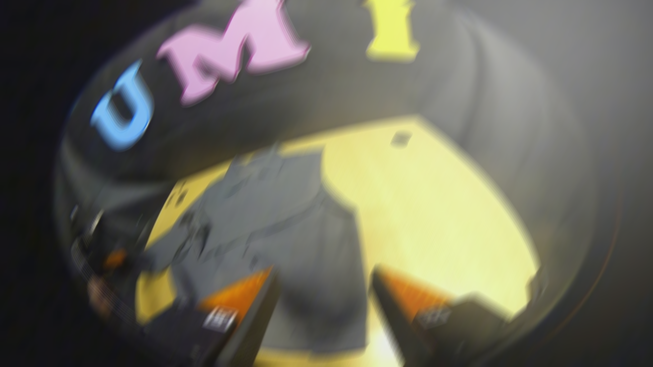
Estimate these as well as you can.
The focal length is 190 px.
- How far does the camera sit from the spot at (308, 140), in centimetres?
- roughly 64.0 cm
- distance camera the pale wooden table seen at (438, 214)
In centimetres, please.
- roughly 31.3 cm
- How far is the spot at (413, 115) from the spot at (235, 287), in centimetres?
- roughly 74.6 cm
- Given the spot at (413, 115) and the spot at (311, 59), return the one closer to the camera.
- the spot at (311, 59)
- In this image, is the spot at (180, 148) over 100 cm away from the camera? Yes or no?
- no
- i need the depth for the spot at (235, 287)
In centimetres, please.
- roughly 9.7 cm
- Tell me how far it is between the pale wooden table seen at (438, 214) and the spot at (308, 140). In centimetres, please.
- roughly 50.1 cm
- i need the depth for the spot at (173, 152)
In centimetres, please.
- roughly 50.4 cm
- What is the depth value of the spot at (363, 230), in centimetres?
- roughly 33.1 cm
